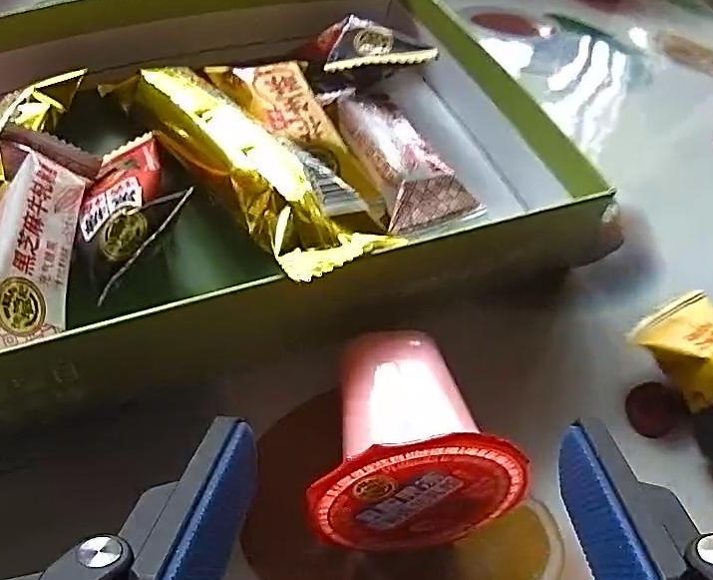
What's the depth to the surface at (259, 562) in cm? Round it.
Somewhere near 13 cm.

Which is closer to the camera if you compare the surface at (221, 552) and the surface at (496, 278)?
Looks like the surface at (221, 552).

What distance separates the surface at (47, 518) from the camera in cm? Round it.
Somewhere near 13 cm.

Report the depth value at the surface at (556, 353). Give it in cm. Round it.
Looks like 18 cm.

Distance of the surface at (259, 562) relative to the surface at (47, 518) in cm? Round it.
About 5 cm apart.

